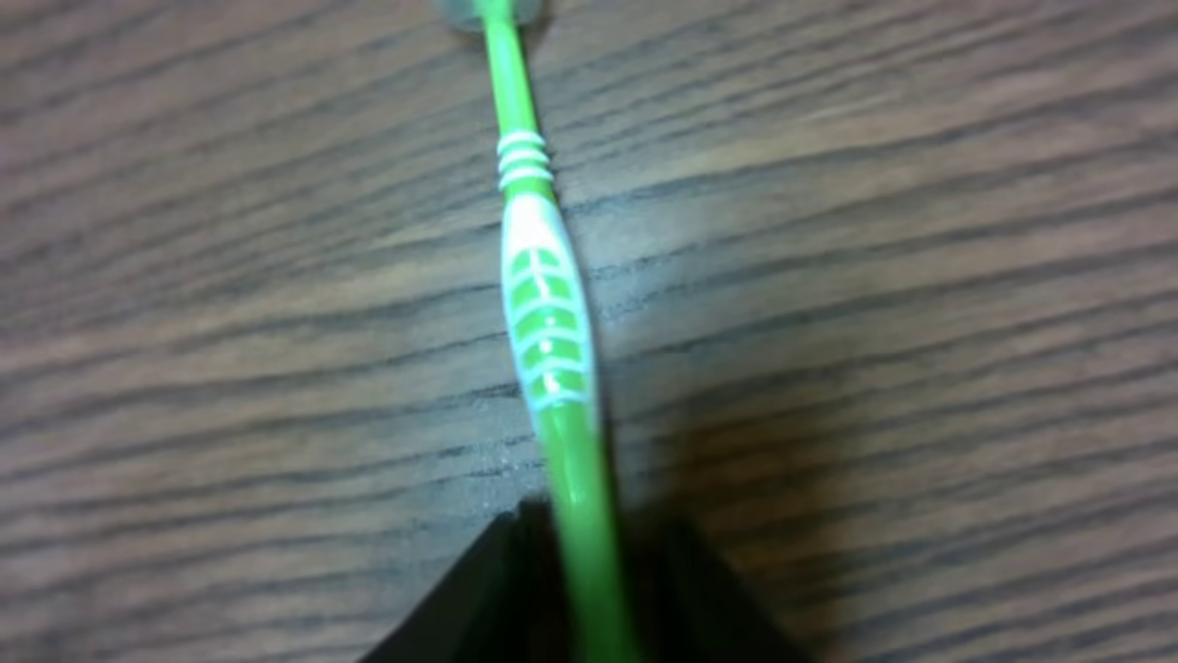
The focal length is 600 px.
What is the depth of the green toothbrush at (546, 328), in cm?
9.6
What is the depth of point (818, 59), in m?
0.104
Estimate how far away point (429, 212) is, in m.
0.107
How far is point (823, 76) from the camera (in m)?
0.104
